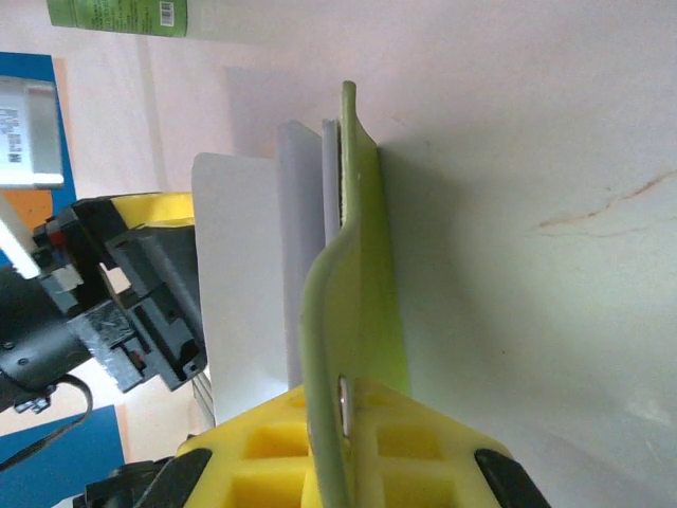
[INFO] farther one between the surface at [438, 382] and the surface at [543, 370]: surface at [438, 382]
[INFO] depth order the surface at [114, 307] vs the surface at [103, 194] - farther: surface at [103, 194]
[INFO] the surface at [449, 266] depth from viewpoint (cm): 13
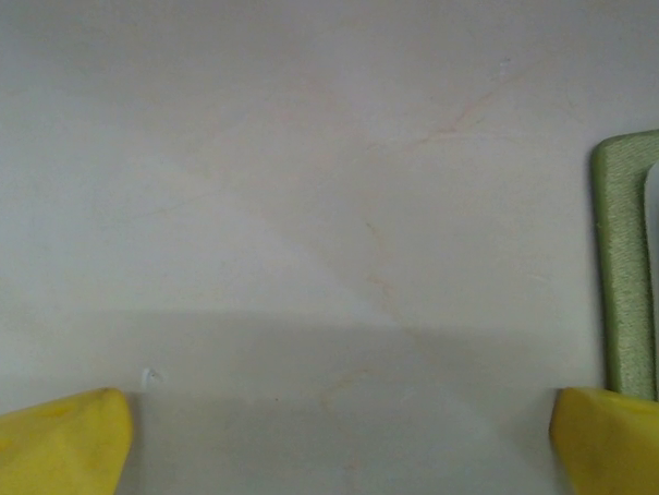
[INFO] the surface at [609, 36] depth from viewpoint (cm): 8
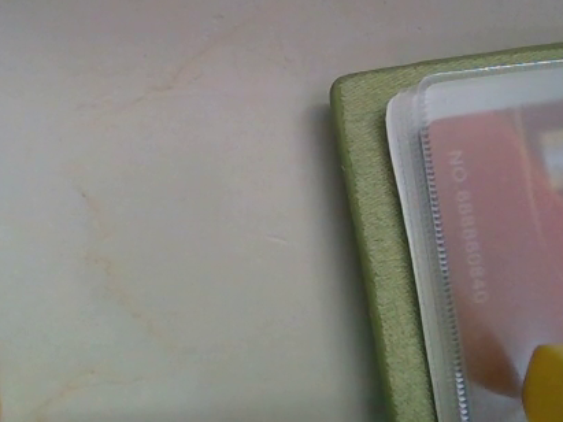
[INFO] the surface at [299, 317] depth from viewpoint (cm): 11
